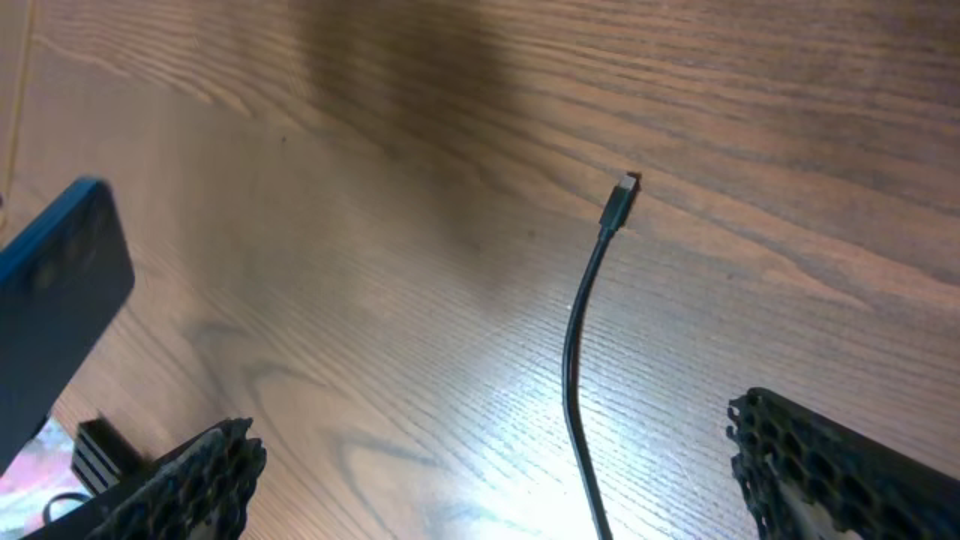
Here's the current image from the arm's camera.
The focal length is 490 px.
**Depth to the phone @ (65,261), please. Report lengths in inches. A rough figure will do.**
7

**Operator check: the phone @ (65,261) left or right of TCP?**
left

